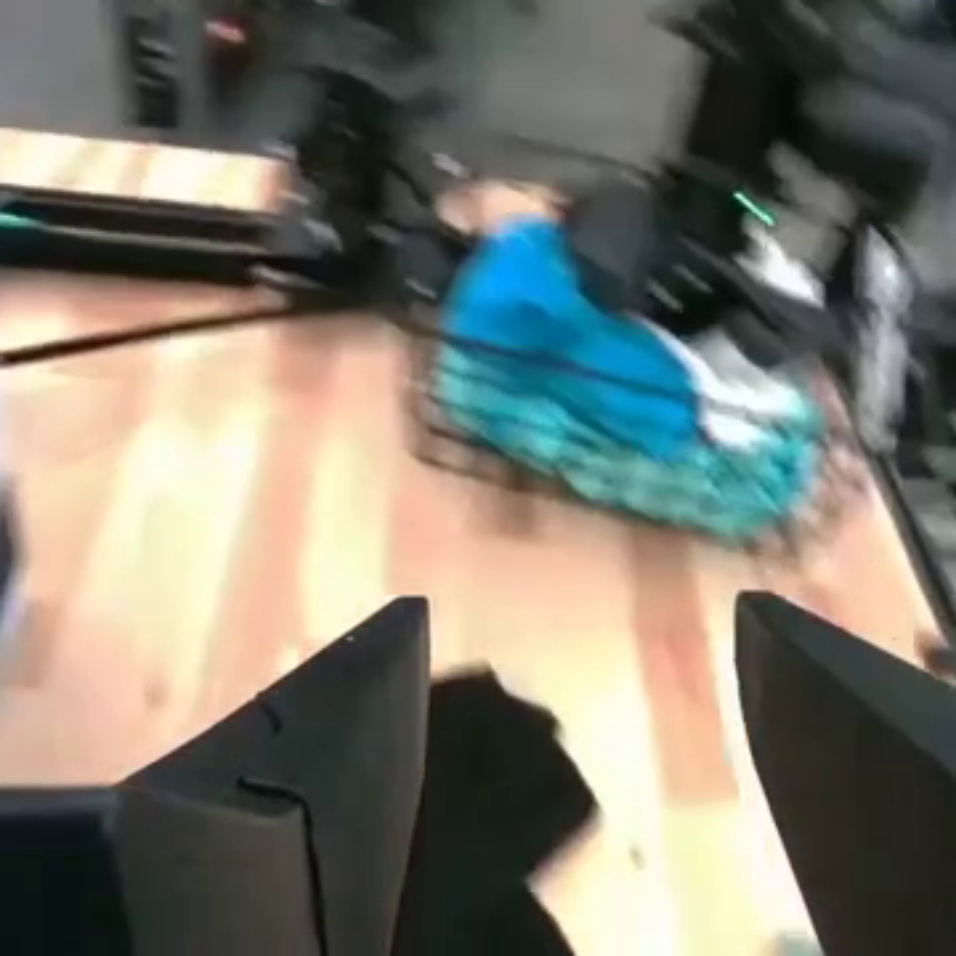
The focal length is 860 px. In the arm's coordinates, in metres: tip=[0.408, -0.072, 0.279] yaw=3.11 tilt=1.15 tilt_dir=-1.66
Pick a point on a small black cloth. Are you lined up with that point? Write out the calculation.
Small black cloth: pixel (497, 774)
Going straight down, the gripper lands: below the image
Offset right in the image ≈ 0.017 m
Offset up in the image ≈ 0.126 m
Image right, in the arm's axes = (cos(yaw), sin(yaw)) = (cos(3.11), sin(3.11)) = (-1.000, 0.032)
Image up, in the arm's axes = (-sin(yaw), cos(yaw)) = (-0.032, -1.000)
Move = offset right · image right + offset up · image up = 0.017 · (-1.000, 0.032) + 0.126 · (-0.032, -1.000) = (-0.021, -0.125) m
Target = tip + move = (0.408, -0.072) + (-0.021, -0.125) = (0.387, -0.197) m
Length of the move = √((-0.021)² + (-0.125)²) = 0.127 m
Lined up (within 0.02 m)? 0.127 ≥ 0.02, so no
